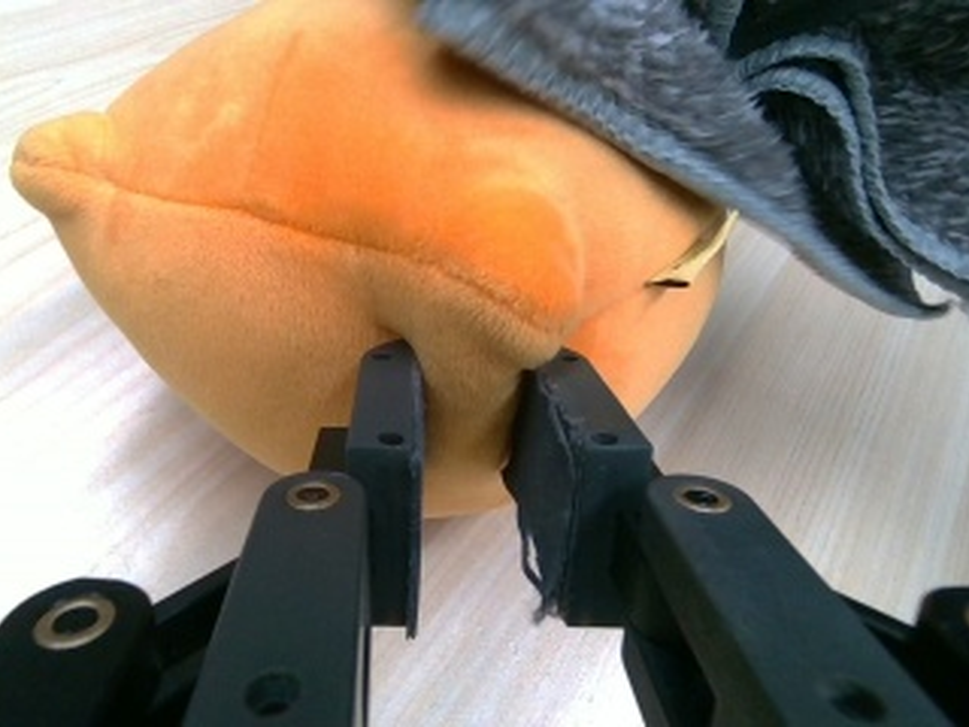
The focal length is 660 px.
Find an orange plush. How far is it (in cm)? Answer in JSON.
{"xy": [316, 201], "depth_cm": 9.5}
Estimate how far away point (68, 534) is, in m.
0.15
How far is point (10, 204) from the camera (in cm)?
20.2
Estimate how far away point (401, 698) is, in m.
0.14
